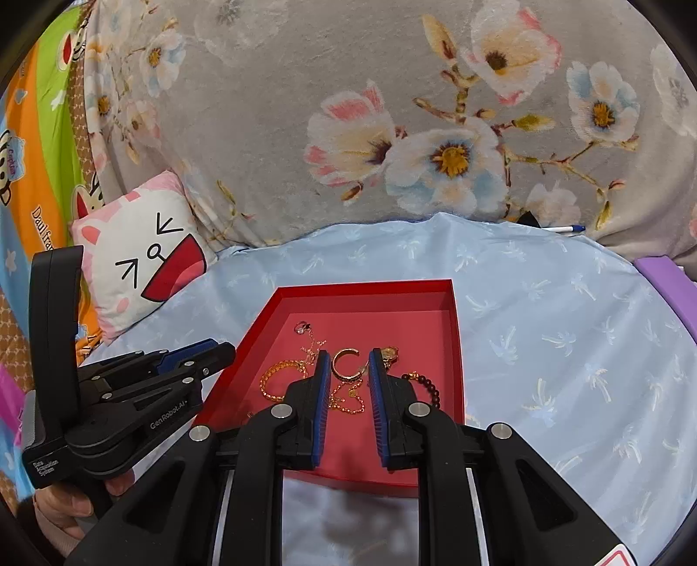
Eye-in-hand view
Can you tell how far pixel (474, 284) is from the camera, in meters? 0.355
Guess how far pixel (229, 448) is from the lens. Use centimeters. 6.6
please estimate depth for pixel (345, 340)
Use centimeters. 33.8
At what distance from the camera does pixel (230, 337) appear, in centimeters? 39.0
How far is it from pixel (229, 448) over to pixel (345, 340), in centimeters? 27.3
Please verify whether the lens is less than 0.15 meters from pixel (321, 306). Nope.
